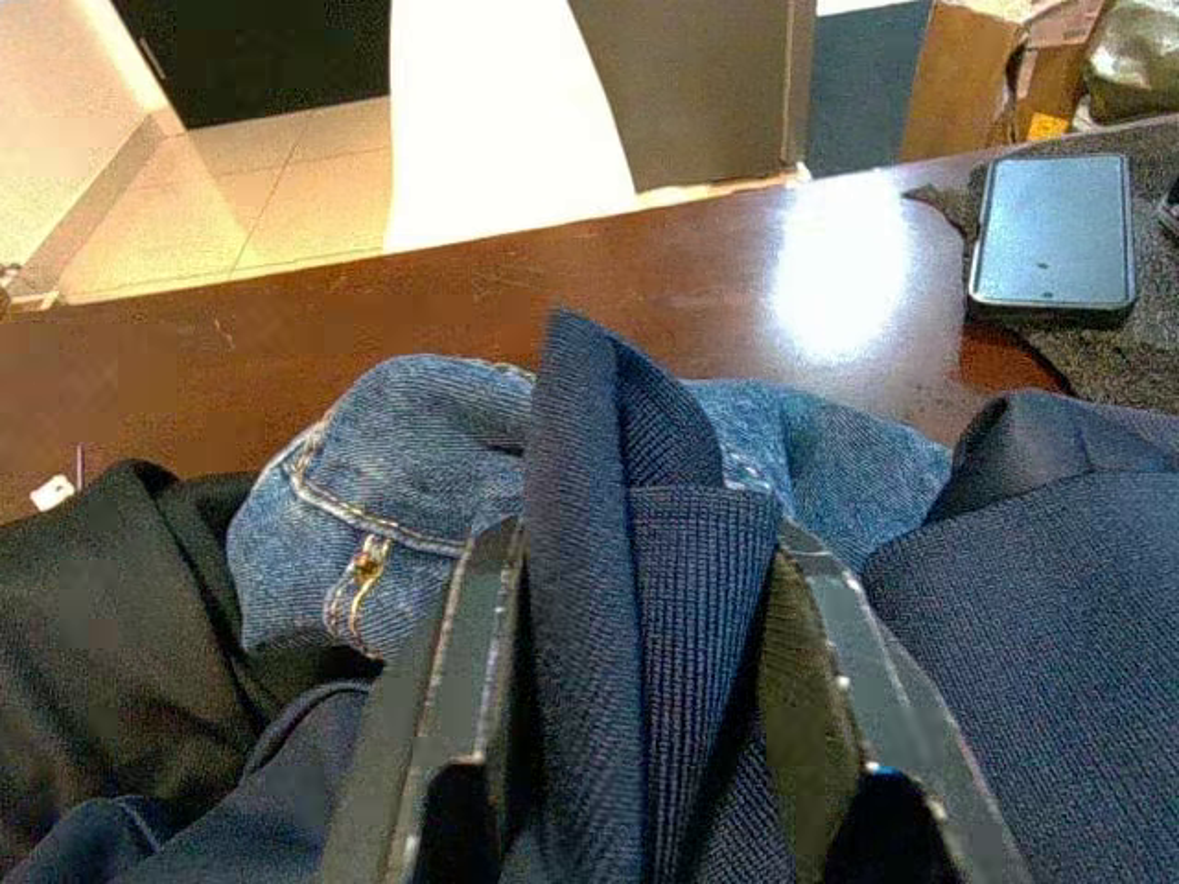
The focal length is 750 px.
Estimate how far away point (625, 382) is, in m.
0.108
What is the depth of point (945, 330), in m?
0.406
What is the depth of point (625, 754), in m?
0.074
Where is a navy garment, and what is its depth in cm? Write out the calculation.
Location: (649, 553)
Edges: (529, 597), (757, 603)
Size in pixels = sqrt((757 - 529)^2 + (603 - 597)^2) = 228 px
Real size: about 2.7 cm
Depth = focal length * real size / size in pixels = 750 * 2.7 / 228 = 8.9 cm
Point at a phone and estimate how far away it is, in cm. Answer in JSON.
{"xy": [1054, 249], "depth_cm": 41.4}
